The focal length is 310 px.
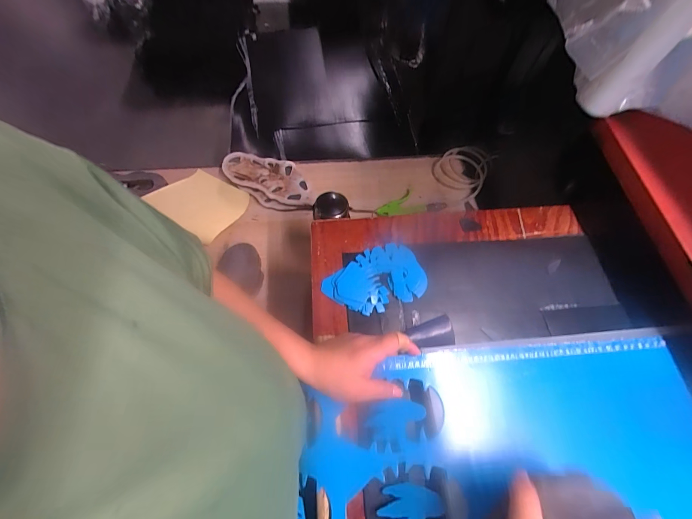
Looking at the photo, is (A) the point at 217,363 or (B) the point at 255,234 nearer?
(A) the point at 217,363

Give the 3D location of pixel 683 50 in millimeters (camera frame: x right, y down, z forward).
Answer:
(321, -199, 299)

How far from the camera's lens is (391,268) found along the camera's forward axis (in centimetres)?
48.0

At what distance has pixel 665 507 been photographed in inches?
13.40

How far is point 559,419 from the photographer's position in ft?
1.22

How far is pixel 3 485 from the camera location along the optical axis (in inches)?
4.76

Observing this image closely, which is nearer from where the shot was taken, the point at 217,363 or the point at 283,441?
the point at 217,363

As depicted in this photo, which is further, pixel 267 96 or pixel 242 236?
pixel 267 96

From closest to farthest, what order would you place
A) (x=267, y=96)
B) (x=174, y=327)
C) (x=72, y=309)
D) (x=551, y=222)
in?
1. (x=72, y=309)
2. (x=174, y=327)
3. (x=551, y=222)
4. (x=267, y=96)

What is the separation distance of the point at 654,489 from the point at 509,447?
164mm

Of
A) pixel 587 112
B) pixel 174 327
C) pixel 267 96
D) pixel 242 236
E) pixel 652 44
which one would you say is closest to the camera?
pixel 174 327

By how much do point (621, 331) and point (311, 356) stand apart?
0.41 metres

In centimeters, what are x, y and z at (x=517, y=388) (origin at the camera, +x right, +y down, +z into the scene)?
(20.8, 15.7, 38.1)

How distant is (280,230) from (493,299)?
0.55 m

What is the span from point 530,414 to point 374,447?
0.19 metres

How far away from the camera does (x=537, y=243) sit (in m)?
0.52

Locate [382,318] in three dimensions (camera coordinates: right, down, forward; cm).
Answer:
(5.3, 8.5, 45.4)

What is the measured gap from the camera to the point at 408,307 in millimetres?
460

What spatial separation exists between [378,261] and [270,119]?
106.5 centimetres

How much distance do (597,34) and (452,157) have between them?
2.125 feet

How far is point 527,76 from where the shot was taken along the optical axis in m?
1.02

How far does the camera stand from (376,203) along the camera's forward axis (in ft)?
2.99

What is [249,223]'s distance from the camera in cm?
82.7
